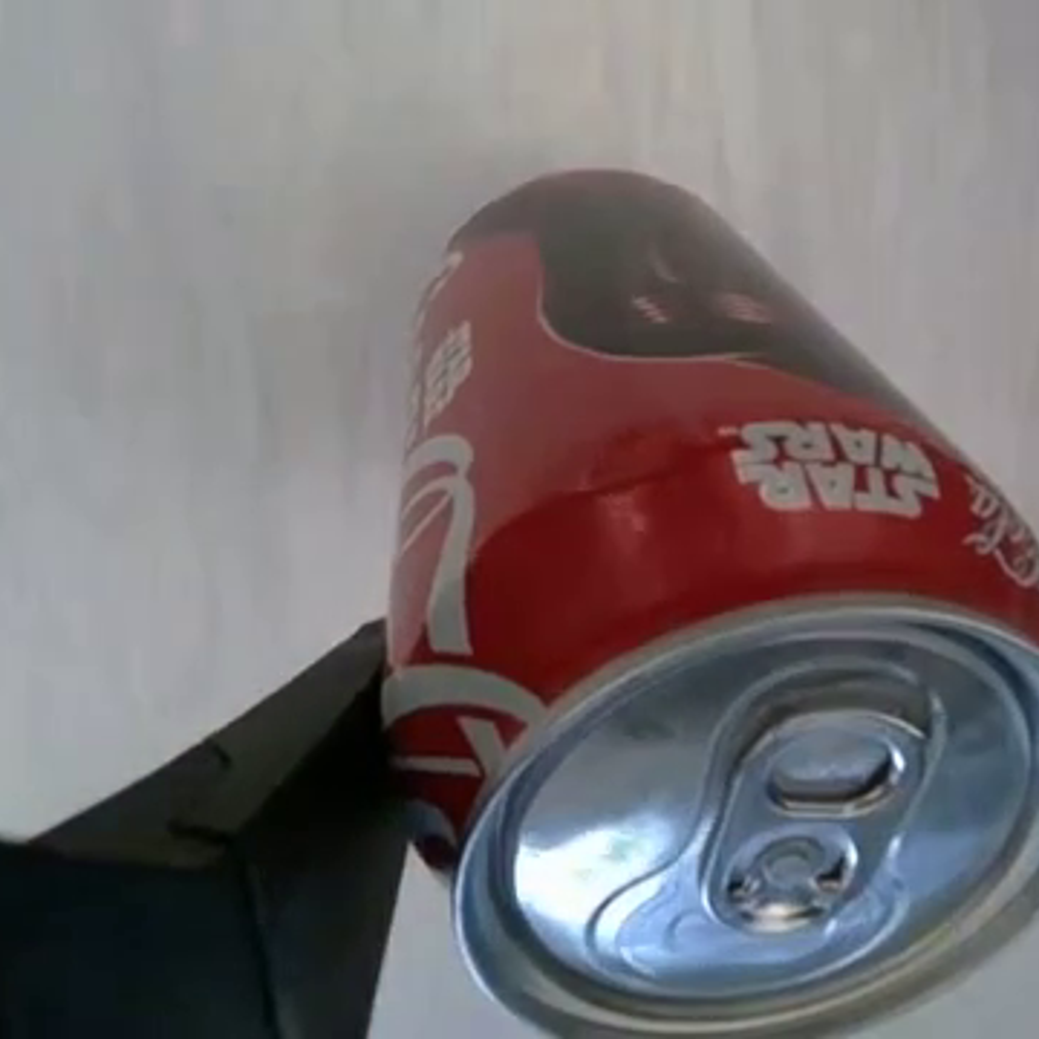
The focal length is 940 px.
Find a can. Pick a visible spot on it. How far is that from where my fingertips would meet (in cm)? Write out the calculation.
Where the fingertips would meet: pixel (717, 676), depth ≈ 10.9 cm
Can: pixel (737, 720), depth ≈ 7.4 cm
Forward = object depth − fingertip depth = 7.4 − 10.9 = -3.5 cm
Right of the fingertips ≈ -0.2 cm
Down from the fingertips ≈ -0.2 cm
Total distance = √(forward² + right² + down²) = √((-3.5)² + (-0.2)² + (-0.2)²) = 3.5 cm
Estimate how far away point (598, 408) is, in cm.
8.3
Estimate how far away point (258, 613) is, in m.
0.20
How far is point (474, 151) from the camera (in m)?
0.17
